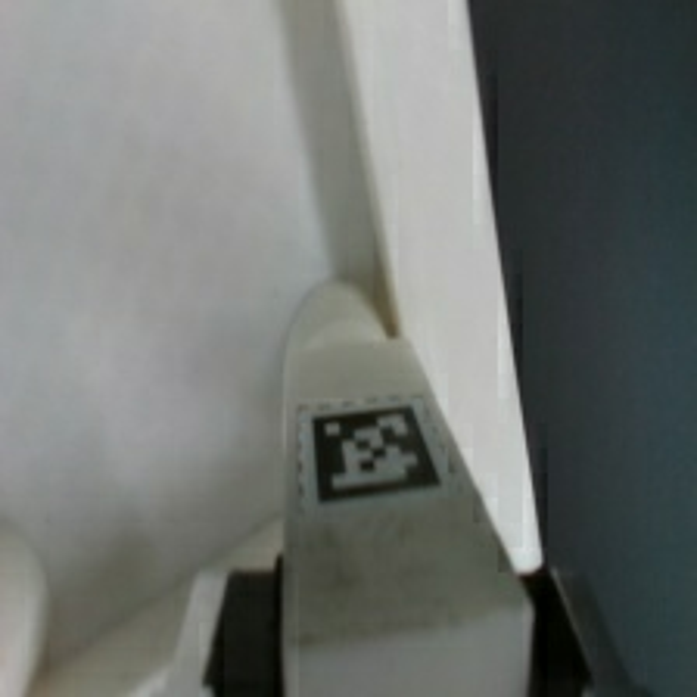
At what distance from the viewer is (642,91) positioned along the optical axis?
0.154 metres

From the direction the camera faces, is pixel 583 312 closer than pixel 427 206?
No

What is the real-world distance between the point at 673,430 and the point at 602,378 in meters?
0.031

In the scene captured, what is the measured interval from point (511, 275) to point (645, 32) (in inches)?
2.24

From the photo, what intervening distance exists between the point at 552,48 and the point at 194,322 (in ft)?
0.385

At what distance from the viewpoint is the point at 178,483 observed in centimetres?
15.6

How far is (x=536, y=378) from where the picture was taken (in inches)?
6.53

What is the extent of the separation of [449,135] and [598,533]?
0.111 meters

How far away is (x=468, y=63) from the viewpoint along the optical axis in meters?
0.118

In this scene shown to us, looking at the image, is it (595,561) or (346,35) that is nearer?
(346,35)

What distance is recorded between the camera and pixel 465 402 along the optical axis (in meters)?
0.133

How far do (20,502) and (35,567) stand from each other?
0.041ft

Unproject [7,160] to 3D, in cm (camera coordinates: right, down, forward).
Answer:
(-9.6, -2.8, 13.6)

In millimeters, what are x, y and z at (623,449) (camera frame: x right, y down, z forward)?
(95, 21, 174)

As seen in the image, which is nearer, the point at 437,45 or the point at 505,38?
the point at 437,45

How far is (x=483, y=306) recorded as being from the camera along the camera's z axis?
0.422 ft

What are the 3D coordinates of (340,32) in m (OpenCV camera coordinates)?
(-0.004, -0.049, 0.139)

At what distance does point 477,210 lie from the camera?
12.4 cm

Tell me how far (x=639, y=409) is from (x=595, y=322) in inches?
1.03

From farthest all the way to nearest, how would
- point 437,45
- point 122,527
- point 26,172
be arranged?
point 122,527 > point 26,172 > point 437,45

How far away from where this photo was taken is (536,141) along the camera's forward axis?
15.3 cm

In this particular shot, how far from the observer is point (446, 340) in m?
0.129

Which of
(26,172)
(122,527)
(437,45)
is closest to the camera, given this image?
(437,45)
